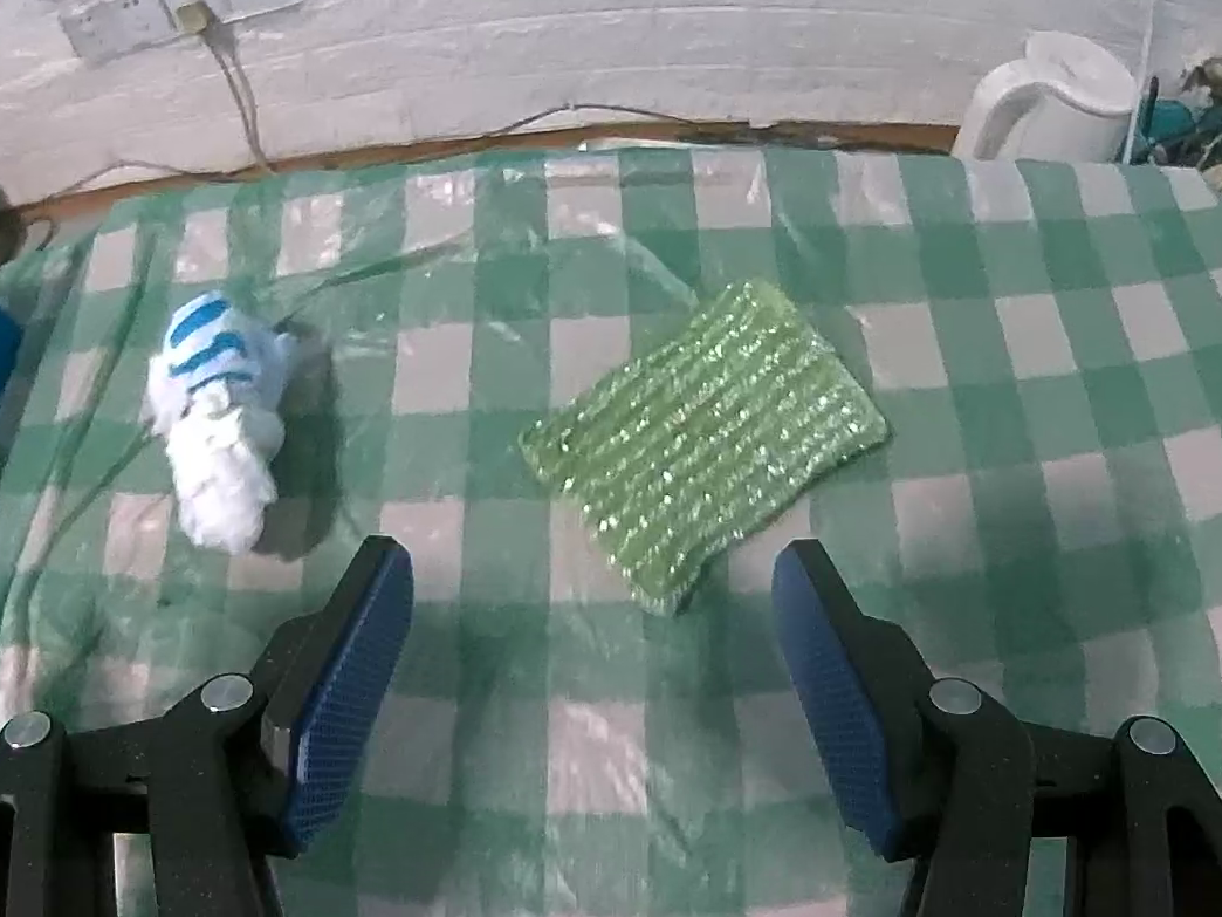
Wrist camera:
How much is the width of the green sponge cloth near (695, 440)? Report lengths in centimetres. 6.9
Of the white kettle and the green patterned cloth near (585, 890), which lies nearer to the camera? green patterned cloth
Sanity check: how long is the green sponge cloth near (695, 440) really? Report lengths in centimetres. 10.2
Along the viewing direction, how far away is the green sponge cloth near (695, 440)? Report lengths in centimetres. 23.4
